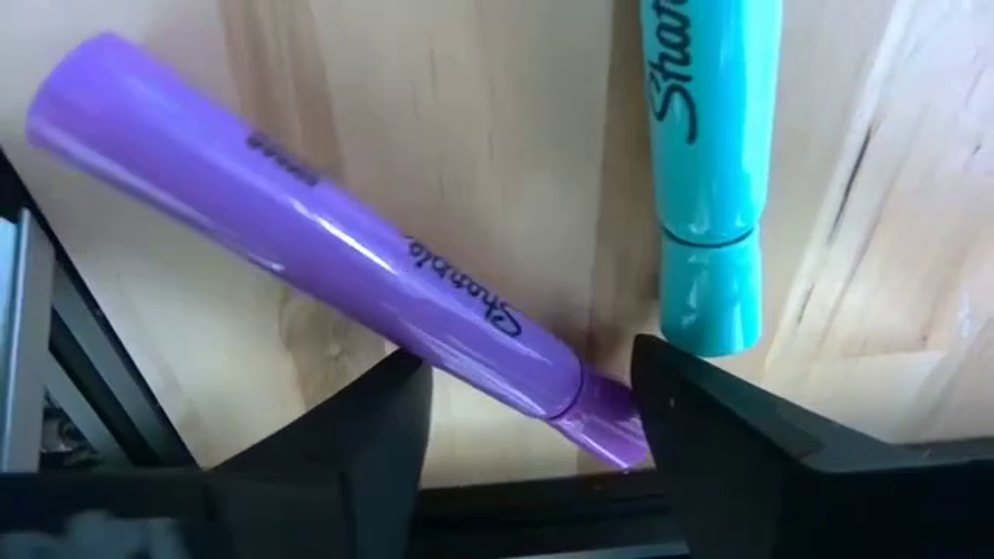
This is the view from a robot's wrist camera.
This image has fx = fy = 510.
> Poking the turquoise marker located at x=709, y=38 so it moves toward the image's vertical centre line: right or left side?
Options: left | right
right
> After rotating the image 180 degrees, does the purple marker located at x=135, y=129 appear to the left of the turquoise marker located at x=709, y=38?
Options: yes | no
no
